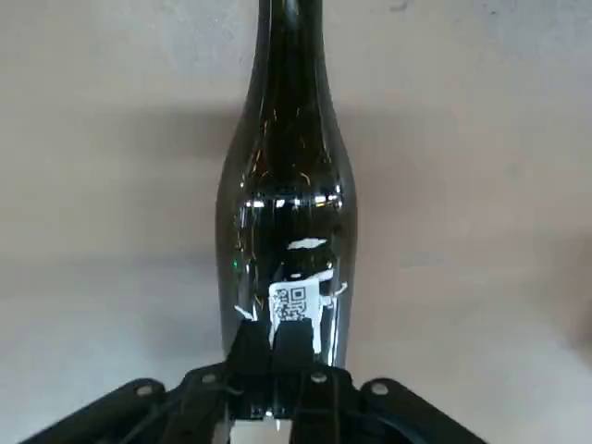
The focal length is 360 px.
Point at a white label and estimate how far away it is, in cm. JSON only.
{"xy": [294, 301], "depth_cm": 19.0}
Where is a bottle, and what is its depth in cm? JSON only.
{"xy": [287, 210], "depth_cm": 18.6}
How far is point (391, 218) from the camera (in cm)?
27.1
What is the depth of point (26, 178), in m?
0.23
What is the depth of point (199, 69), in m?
0.21
